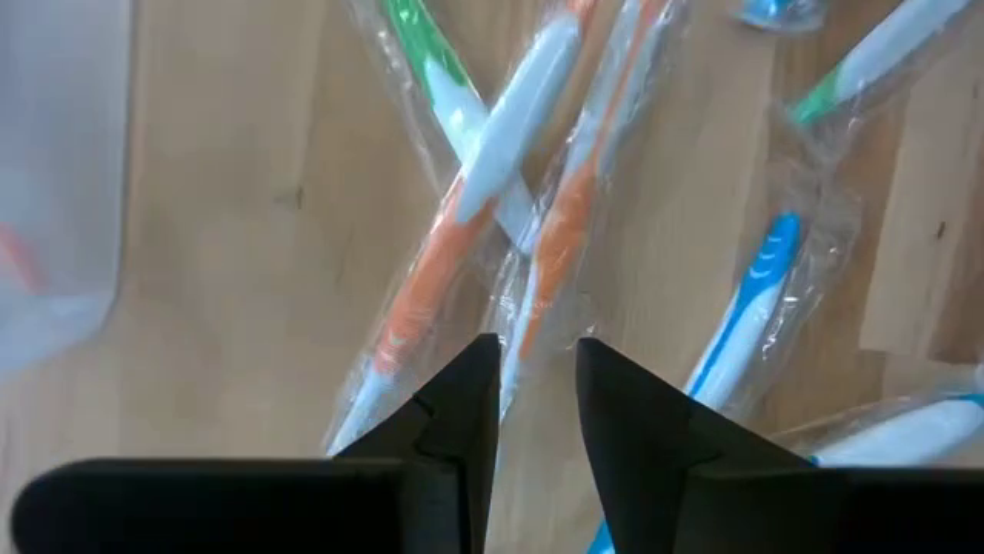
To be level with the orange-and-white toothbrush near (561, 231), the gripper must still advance 5 cm.
